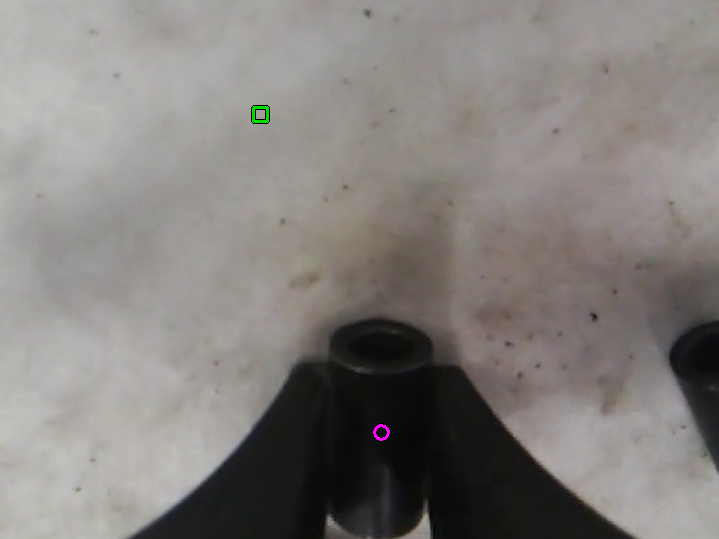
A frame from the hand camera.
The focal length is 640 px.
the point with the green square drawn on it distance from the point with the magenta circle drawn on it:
0.054 m
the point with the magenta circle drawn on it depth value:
0.105 m
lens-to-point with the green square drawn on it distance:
0.101 m
